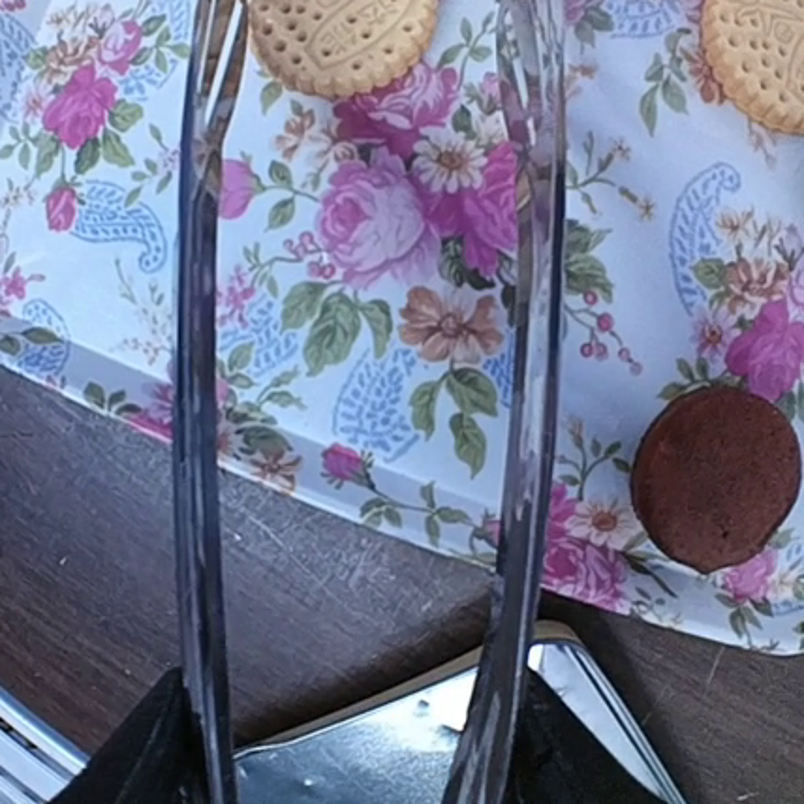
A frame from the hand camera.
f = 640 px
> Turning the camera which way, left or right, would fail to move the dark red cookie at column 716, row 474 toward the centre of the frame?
Left.
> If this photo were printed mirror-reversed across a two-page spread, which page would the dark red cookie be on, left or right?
Left.
